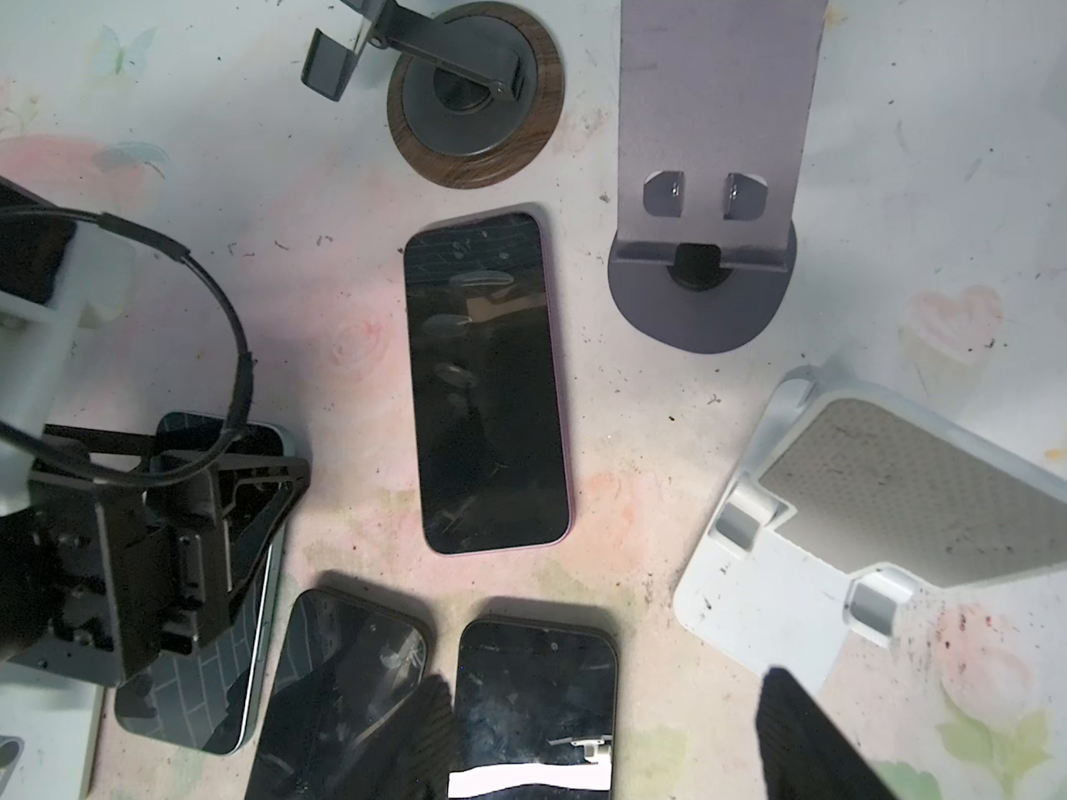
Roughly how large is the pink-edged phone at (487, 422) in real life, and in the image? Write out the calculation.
Real size ≈ 14.8 cm
Endpoints: (466, 219), (501, 549)
Size in the image = √((501 - 466)² + (549 - 219)²) = 332 px
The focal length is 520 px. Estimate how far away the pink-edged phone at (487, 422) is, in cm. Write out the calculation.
Distance = focal length × real size / size in the image = 520 × 14.8 / 332 = 23.2 cm
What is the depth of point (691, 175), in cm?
17.4
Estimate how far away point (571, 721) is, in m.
0.220
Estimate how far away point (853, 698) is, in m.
0.213
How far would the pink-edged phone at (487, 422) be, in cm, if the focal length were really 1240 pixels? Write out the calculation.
Distance = focal length × real size / size in the image = 1240 × 14.8 / 332 = 55.3 cm
